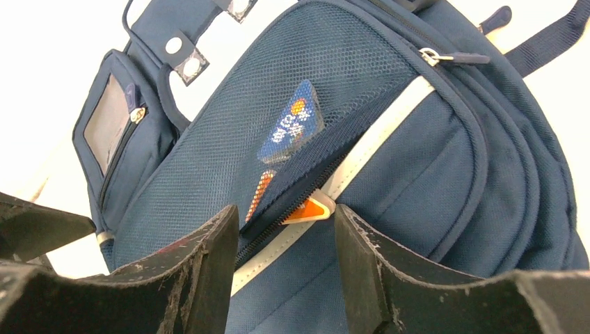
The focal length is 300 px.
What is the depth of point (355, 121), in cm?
13.5
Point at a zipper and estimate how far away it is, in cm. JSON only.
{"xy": [138, 110], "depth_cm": 23.3}
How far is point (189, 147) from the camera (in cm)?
19.6
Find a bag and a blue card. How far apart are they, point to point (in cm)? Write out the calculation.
Bag: at (371, 113), depth ~ 13.3 cm
Blue card: at (300, 123), depth ~ 15.5 cm
Difference across the image ~ 3.1 cm
Depth difference = 15.5 - 13.3 = 2.2 cm
Straight-line distance = sqrt(difference across the image**2 + depth difference**2) = sqrt(3.1**2 + 2.2**2) = 3.8 cm
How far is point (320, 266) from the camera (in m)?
0.139
